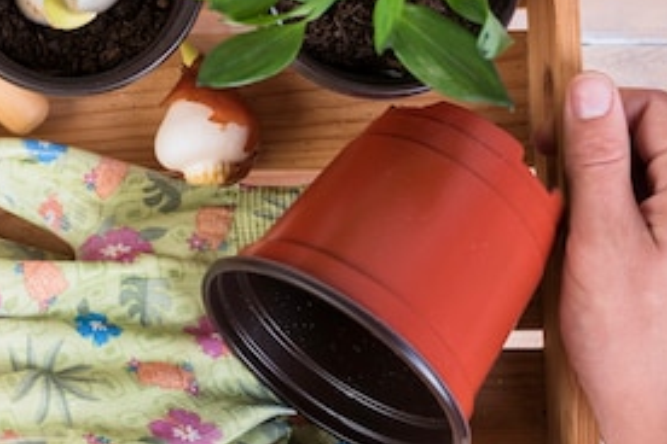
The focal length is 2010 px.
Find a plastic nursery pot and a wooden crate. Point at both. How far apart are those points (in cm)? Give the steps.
Plastic nursery pot: pixel (392, 283), depth ≈ 71.2 cm
Wooden crate: pixel (119, 121), depth ≈ 85.6 cm
Difference in the image plane ≈ 11.3 cm
Depth difference = 85.6 − 71.2 = 14.4 cm
Straight-line distance = √(difference in the image plane² + depth difference²) = √(11.3² + 14.4²) = 18.3 cm
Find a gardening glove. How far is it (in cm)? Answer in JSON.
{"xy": [20, 372], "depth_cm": 81.9}
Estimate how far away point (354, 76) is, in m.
0.764
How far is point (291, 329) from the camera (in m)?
0.774
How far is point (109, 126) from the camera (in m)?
0.856
